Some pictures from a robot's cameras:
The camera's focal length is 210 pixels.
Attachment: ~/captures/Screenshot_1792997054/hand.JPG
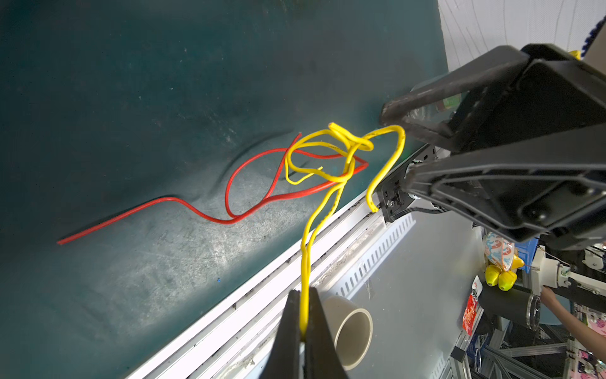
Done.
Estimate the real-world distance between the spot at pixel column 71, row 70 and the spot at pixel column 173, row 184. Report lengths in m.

0.105

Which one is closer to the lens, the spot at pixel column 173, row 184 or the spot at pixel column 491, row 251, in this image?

spot at pixel column 173, row 184

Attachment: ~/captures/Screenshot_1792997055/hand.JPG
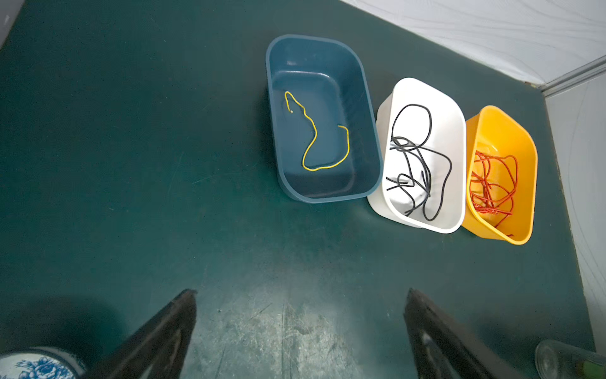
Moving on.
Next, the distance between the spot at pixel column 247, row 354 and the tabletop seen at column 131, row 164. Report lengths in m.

0.287

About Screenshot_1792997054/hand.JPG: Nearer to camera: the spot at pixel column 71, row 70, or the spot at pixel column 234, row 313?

spot at pixel column 71, row 70

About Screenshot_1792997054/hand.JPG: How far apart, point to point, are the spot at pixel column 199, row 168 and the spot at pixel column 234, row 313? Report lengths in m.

0.153

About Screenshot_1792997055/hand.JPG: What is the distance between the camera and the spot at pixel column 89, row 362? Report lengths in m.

0.239

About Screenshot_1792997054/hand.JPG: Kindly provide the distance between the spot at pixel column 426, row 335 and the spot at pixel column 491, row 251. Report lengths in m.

0.347

